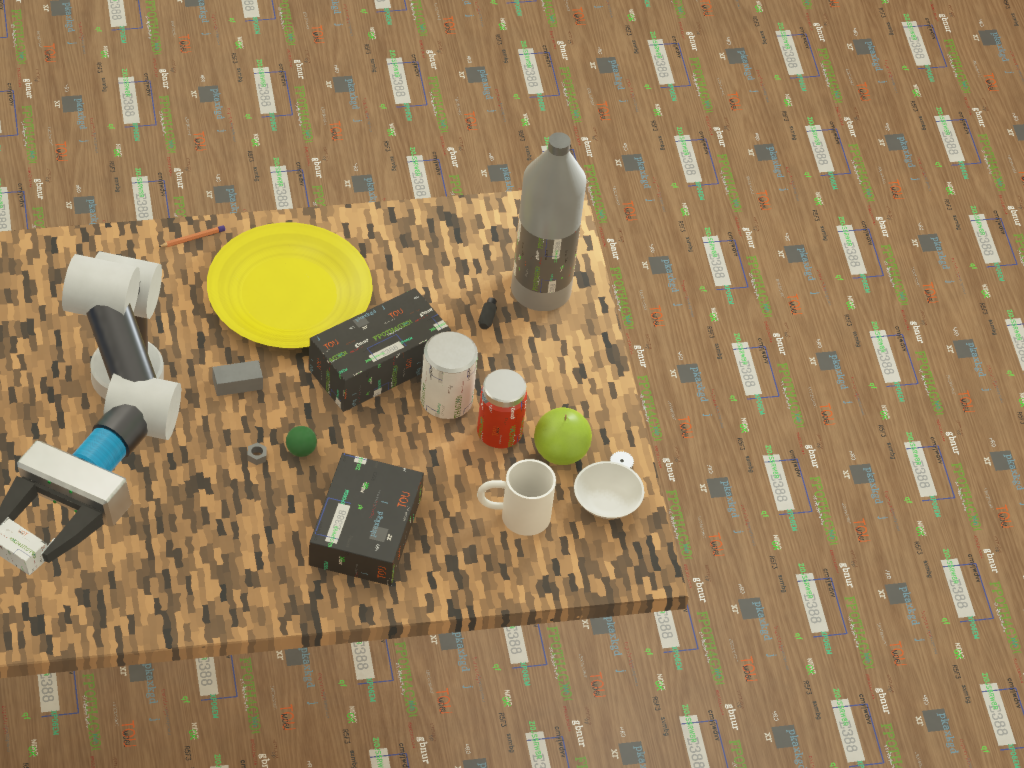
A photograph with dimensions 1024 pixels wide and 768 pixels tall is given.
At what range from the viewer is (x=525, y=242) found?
450.6cm

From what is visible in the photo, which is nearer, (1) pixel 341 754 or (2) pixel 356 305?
(2) pixel 356 305

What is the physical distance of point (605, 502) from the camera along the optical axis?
4385mm

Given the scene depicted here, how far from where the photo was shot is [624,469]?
4399mm

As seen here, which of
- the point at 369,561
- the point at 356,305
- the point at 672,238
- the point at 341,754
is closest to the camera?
the point at 369,561

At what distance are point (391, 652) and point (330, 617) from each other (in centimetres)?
84.0

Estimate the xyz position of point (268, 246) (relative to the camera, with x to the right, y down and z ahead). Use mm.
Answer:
(-352, -199, 4623)

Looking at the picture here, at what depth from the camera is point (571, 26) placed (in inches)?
235.52

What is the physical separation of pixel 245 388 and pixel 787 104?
5.785 ft

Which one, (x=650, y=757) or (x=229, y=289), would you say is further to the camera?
(x=650, y=757)

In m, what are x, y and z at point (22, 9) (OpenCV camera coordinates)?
(-0.903, -0.691, 5.904)

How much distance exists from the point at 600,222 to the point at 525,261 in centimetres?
115.8

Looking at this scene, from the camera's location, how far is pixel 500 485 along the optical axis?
4.306 meters

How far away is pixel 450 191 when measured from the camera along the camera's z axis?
569.7cm

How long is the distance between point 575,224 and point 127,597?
82.0 centimetres

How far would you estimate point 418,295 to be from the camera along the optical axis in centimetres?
450.7

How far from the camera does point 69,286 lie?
413.0cm
